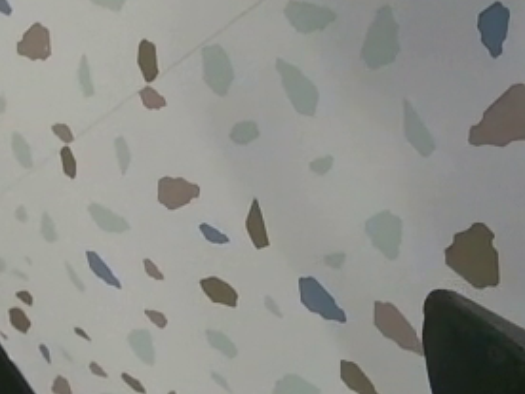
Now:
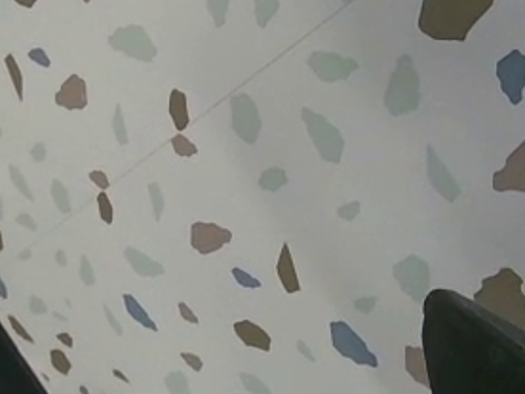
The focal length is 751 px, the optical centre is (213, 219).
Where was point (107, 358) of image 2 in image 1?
[68, 316]
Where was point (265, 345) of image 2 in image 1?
[232, 301]
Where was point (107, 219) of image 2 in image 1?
[70, 174]
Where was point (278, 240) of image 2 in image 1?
[248, 195]
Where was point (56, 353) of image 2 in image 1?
[15, 311]
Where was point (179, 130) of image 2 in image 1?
[148, 82]
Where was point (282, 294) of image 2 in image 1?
[251, 249]
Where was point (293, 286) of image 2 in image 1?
[262, 242]
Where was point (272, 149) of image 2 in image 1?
[245, 102]
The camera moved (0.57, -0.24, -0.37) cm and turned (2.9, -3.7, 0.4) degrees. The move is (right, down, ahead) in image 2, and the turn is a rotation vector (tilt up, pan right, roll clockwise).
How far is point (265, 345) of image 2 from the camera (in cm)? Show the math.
Match in image 1: (232, 301)
Lens distortion: small
With the camera's turn undone = (232, 301) rotated by (-2.9, 3.7, -0.4) degrees = (282, 340)
Parallax in x = 282 - 265 = 17 px
Pixels from centre = 282 - 213 = 69 px
Depth = (focal length · move right - pixels from centre · move ahead) / parallax = (751 · 0.57 - 69 · (-0.37)) / 17 = (428.07 - (-25.53)) / 17 = 453.6 / 17 = 26.7 cm
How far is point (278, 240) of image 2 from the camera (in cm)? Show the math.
Match in image 1: (248, 195)
Lens distortion: small
With the camera's turn undone = (248, 195) rotated by (-2.9, 3.7, -0.4) degrees = (297, 233)
Parallax in x = 297 - 278 = 19 px
Pixels from centre = 297 - 213 = 84 px
Depth = (focal length · move right - pixels from centre · move ahead) / parallax = (751 · 0.57 - 84 · (-0.37)) / 19 = (428.07 - (-31.08)) / 19 = 459.15 / 19 = 24.2 cm
